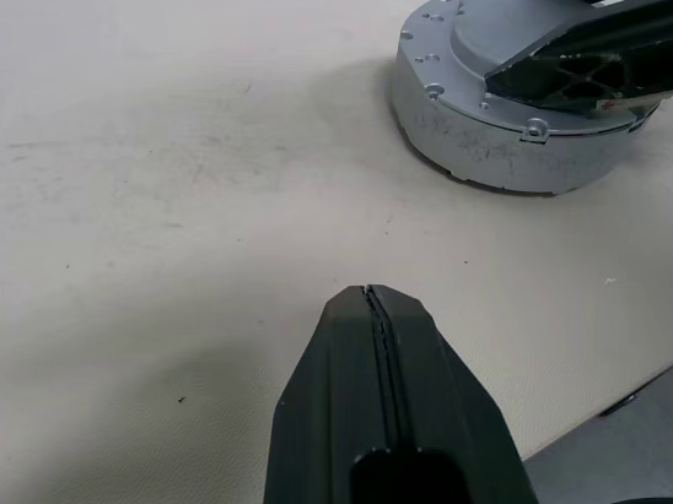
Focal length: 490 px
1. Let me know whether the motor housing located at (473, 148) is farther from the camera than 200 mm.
nope
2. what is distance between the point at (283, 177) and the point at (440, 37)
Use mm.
75 mm
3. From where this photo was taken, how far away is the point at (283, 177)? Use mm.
172 mm
